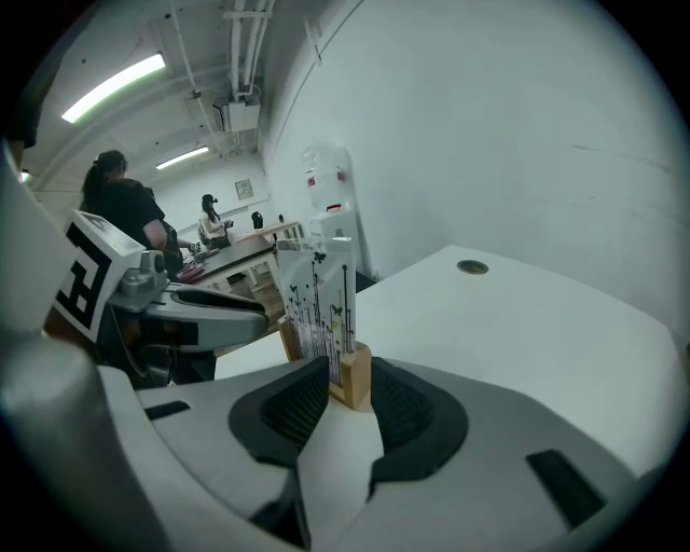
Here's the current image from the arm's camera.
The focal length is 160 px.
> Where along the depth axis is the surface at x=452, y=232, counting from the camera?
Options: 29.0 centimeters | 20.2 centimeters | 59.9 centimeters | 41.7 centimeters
59.9 centimeters
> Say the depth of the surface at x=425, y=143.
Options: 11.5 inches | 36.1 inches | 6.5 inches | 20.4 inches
20.4 inches
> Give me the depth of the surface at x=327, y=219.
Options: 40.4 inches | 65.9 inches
40.4 inches
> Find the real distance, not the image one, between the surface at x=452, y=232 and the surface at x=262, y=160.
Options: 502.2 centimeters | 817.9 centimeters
502.2 centimeters
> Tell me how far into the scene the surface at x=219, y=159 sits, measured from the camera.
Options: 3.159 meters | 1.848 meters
3.159 meters
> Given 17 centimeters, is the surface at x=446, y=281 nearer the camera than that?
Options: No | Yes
No
